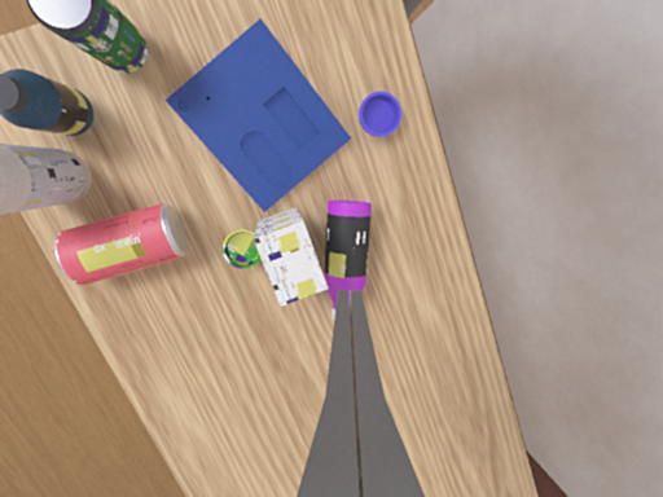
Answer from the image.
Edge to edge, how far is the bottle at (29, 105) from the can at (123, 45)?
42 millimeters
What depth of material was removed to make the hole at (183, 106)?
4 millimeters
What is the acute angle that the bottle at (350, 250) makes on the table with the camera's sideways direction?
87 degrees
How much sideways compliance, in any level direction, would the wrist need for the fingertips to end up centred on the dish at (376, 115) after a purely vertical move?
163 millimeters
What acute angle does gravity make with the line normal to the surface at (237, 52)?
0 degrees
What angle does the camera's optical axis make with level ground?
75 degrees
